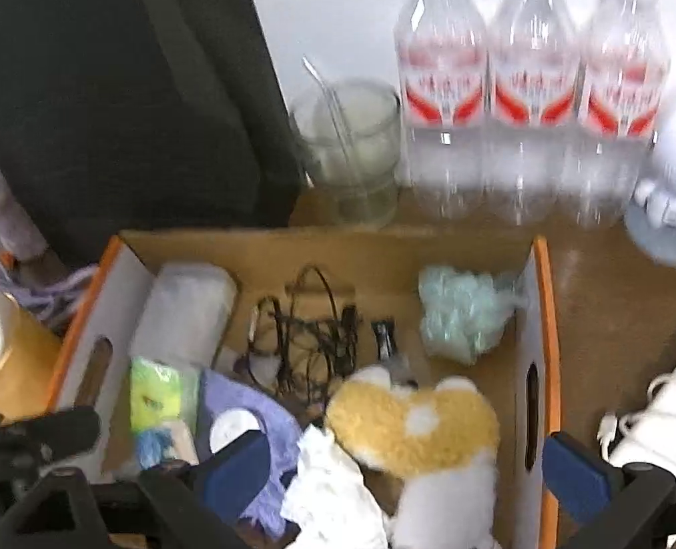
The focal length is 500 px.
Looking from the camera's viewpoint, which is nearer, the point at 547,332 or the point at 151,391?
the point at 547,332

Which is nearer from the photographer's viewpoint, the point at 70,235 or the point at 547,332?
the point at 547,332

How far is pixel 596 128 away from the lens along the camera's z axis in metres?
0.302

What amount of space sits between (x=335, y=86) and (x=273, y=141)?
0.069m

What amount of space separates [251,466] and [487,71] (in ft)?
0.949

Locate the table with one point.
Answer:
(639, 319)

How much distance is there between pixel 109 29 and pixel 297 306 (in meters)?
0.248

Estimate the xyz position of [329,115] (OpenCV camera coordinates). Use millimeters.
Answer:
(-9, -133, 400)

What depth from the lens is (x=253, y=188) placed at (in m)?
0.380

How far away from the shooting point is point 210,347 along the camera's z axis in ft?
1.181

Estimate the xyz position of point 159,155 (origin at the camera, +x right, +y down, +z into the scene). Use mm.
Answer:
(-131, -87, 337)

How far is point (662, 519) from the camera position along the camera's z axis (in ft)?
0.222

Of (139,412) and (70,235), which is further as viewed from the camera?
(70,235)

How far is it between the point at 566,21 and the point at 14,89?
1.319ft

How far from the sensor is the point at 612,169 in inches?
13.52

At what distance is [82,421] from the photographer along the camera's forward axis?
6.45 inches

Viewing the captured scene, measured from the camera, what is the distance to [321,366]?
35.5 centimetres

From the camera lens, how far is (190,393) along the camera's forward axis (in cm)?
31.8
